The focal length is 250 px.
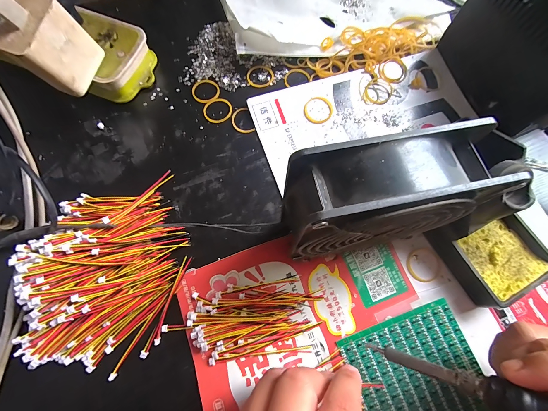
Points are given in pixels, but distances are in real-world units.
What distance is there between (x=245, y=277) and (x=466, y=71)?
0.33 m

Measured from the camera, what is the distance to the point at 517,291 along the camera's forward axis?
19.9cm

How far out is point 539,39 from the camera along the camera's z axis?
214 mm

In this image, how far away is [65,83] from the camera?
0.706ft

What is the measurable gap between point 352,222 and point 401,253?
0.13 metres

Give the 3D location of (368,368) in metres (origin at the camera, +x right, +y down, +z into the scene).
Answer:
(0.076, 0.132, 0.198)

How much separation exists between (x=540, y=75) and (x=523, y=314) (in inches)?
8.44

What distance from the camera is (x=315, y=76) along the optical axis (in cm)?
28.5

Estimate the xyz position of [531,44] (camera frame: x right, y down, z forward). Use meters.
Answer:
(0.228, -0.143, 0.218)

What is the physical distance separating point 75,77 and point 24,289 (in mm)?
180

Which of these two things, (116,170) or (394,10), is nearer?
(116,170)

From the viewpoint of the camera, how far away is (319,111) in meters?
0.27

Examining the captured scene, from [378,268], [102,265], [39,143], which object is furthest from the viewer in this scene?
[39,143]

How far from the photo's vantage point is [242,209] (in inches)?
9.48

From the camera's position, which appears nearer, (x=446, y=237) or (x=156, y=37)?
(x=446, y=237)

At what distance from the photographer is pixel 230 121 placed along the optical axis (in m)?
0.27

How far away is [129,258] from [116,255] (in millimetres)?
10

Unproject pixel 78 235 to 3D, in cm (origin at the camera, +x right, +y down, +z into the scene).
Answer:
(-16.1, 2.4, 20.3)

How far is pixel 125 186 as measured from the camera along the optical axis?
0.783 feet

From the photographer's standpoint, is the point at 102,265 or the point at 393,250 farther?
the point at 393,250

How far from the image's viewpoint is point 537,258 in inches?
8.43

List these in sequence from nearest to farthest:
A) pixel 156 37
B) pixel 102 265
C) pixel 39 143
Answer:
pixel 102 265 < pixel 39 143 < pixel 156 37

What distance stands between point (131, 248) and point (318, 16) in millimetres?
331
